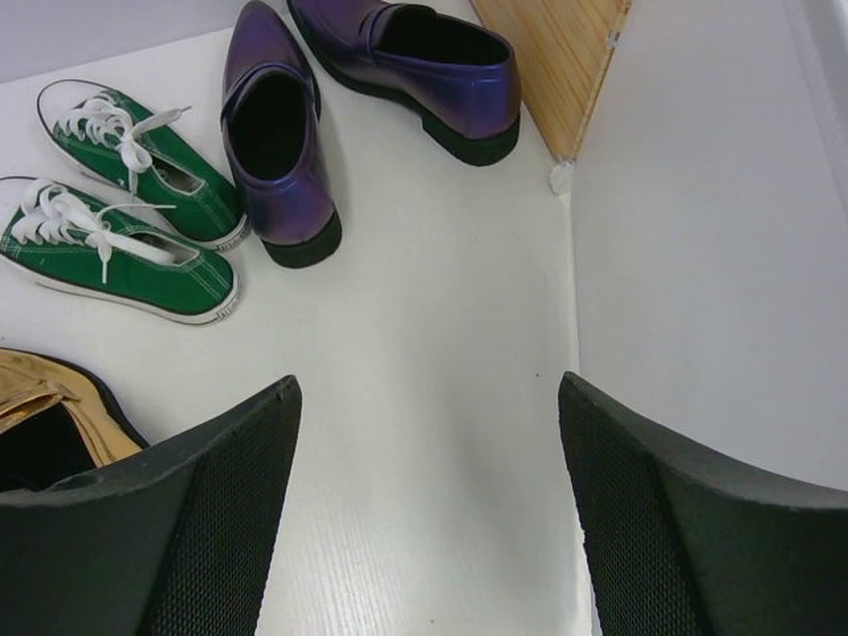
What is the position of the sneaker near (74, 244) relative to the gripper's fingertip point, as x, y, z in inches with camera axes x right, y down, z forward?
Answer: -11.5, -3.2, 10.8
